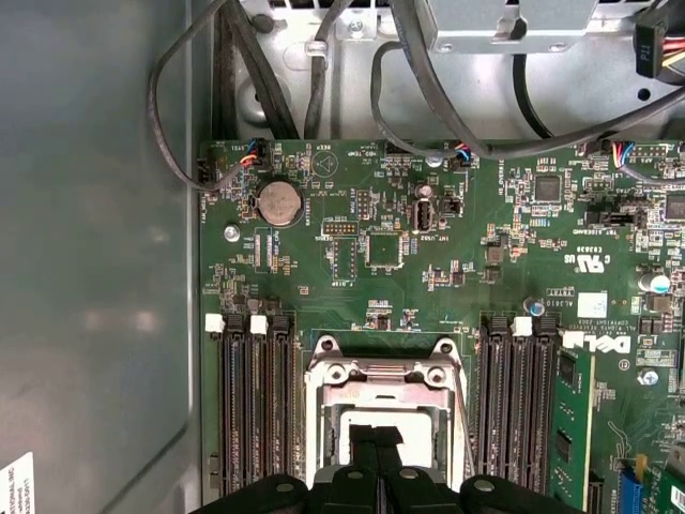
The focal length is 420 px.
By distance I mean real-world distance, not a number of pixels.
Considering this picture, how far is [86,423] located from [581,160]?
219mm

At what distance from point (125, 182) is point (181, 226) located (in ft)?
0.148

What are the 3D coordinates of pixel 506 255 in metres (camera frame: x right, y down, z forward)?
(0.076, -0.003, 0.195)

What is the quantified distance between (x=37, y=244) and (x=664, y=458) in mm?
263

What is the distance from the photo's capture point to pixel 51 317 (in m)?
0.113

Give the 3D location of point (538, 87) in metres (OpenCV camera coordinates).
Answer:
(0.095, -0.085, 0.202)

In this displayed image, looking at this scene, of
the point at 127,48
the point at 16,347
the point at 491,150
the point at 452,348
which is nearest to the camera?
the point at 16,347

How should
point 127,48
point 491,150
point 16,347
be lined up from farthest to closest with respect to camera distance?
point 491,150 > point 127,48 > point 16,347

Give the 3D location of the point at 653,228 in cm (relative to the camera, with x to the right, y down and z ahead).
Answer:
(14.1, -1.6, 19.0)

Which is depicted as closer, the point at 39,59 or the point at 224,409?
the point at 39,59

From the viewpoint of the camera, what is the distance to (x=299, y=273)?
0.202m

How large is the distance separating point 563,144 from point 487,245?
0.177ft

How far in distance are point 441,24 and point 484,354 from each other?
0.141m

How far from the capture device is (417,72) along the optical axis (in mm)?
130

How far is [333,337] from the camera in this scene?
0.201 metres

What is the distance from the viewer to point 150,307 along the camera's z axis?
0.541 ft

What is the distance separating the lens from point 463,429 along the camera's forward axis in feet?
0.647

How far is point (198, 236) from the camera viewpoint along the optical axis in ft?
0.674

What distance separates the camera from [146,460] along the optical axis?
0.162 meters

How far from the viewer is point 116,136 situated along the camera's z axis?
141mm

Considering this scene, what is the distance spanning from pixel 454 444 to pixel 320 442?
0.210ft

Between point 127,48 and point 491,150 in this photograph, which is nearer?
point 127,48

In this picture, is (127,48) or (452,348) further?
(452,348)
